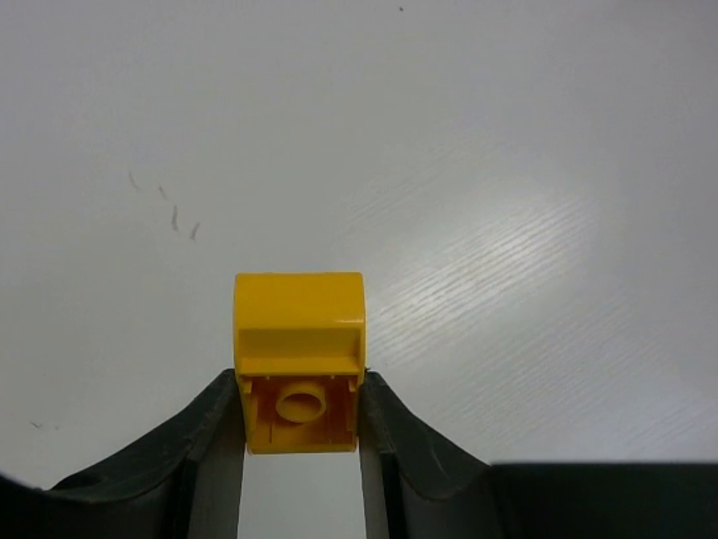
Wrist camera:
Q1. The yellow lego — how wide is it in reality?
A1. Roughly 0.031 meters.

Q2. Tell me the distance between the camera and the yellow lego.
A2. Roughly 0.122 meters.

